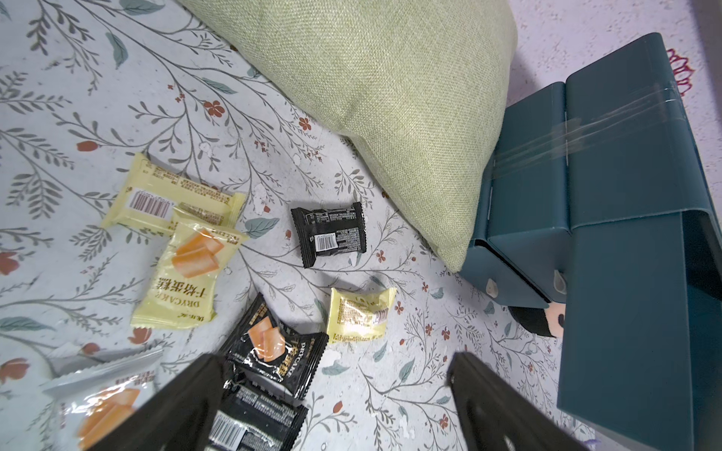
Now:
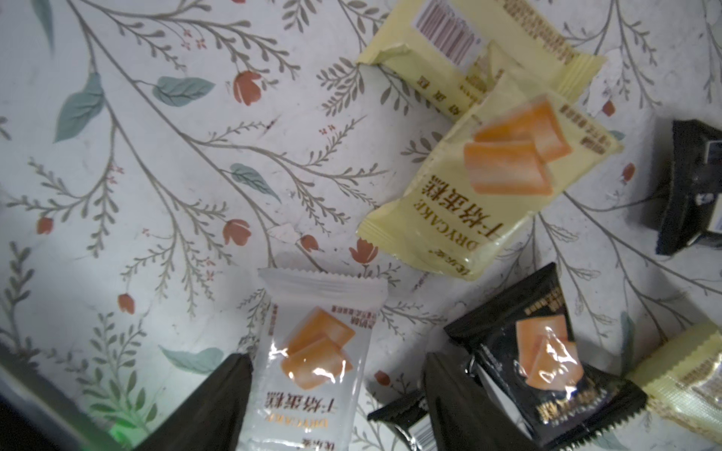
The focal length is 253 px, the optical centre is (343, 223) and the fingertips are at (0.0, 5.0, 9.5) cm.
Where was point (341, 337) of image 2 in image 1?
[130, 398]
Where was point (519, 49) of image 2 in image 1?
[198, 202]
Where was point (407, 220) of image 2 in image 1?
[158, 304]
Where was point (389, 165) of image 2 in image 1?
[144, 275]
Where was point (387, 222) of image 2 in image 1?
[149, 310]
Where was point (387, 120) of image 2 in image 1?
[134, 250]
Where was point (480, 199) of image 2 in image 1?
[189, 280]
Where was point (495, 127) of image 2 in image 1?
[185, 245]
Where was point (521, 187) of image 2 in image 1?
[206, 269]
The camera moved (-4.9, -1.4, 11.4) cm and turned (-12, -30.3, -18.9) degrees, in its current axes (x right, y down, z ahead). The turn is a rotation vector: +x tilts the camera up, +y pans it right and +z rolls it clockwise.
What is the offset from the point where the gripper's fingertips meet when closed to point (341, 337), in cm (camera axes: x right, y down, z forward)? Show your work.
Same point in image 1: (130, 398)
Lens distortion: small
With the camera's turn undone = (130, 398) rotated by (12, 30.3, 18.9) degrees = (284, 263)
Shift in y = 263 - 337 = -74 px
Pixels from centre = 263 - 223 = 40 px
Depth = (focal length * move down - pixels from centre * move ahead) / shift = (253 * (-1.4) - 40 * 11.4) / (-74) = (-354.2 - 456) / (-74) = -810.2 / (-74) = 10.9 cm
Right of the camera ~ -0.1 cm
Down from the camera ~ 4.6 cm
From the fingertips = (right, down, depth) - fingertips = (-0.1, 4.6, 10.9) - (0.0, 5.0, 9.5) = (-0.1, -0.4, 1.4) cm
Between the fingers? maybe
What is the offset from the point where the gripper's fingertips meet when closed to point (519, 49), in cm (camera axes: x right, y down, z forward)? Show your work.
Same point in image 1: (198, 202)
Lens distortion: small
With the camera's turn undone = (198, 202) rotated by (12, 30.3, 18.9) degrees = (362, 131)
Shift in x = 362 - 519 = -157 px
Pixels from centre = 362 - 343 = 19 px
Depth = (focal length * move right - pixels from centre * move ahead) / shift = (253 * (-4.9) - 19 * 11.4) / (-157) = (-1239.7 - 216.6) / (-157) = -1456.3 / (-157) = 9.3 cm
Right of the camera ~ 6.5 cm
Down from the camera ~ -6.0 cm
From the fingertips = (right, down, depth) - fingertips = (6.5, -6.0, 9.3) - (0.0, 5.0, 9.5) = (6.5, -11.0, -0.2) cm
Between the fingers? no
